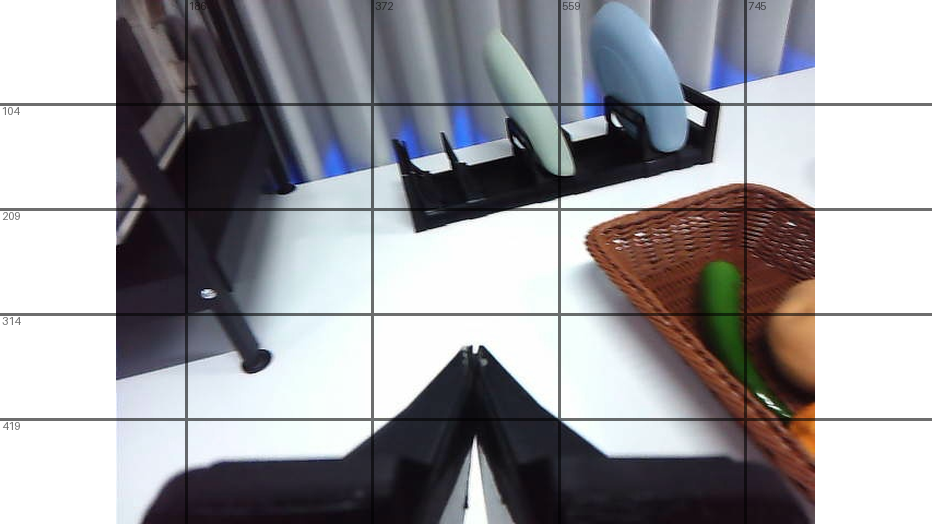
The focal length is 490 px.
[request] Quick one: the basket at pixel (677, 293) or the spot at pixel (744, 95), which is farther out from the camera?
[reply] the spot at pixel (744, 95)
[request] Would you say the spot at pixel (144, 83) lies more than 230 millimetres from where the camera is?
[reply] yes
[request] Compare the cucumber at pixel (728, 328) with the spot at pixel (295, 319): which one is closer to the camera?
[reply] the cucumber at pixel (728, 328)
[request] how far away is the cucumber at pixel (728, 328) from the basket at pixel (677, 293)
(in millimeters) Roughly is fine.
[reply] 76 millimetres
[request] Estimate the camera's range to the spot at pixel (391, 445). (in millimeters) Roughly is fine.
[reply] 82 millimetres
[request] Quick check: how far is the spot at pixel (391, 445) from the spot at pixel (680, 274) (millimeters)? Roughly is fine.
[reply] 445 millimetres
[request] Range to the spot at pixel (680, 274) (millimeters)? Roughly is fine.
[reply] 474 millimetres
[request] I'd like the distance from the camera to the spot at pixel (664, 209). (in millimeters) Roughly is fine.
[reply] 463 millimetres
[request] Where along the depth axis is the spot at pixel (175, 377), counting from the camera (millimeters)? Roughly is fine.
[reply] 461 millimetres
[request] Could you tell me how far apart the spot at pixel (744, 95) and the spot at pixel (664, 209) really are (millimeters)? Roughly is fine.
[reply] 507 millimetres
